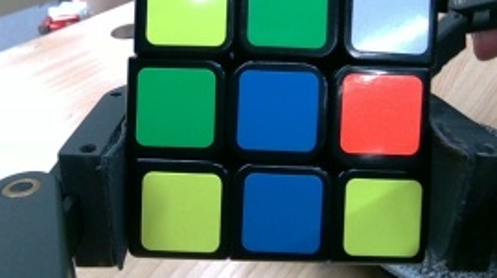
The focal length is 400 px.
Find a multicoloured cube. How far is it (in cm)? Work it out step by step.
Position in the image: (280, 81)
Endpoints: (129, 104), (425, 116)
Size in the image = √((425 − 129)² + (116 − 104)²) = 296 px
Physical size ≈ 6.1 cm
Distance from the camera = focal length × physical size / size in the image = 400 × 6.1 / 296 = 8.2 cm
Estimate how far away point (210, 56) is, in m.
0.083
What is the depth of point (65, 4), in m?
2.308
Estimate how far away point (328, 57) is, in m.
0.082
